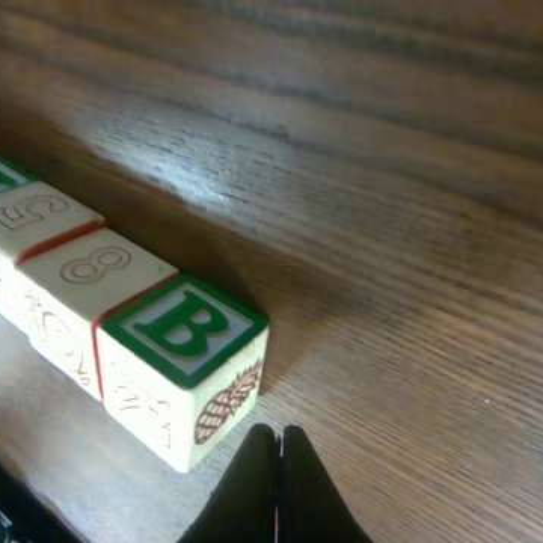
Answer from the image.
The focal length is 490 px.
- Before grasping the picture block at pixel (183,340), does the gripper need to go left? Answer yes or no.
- Yes
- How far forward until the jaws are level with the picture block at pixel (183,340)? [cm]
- Roughly 2.2 cm ahead of the tips.
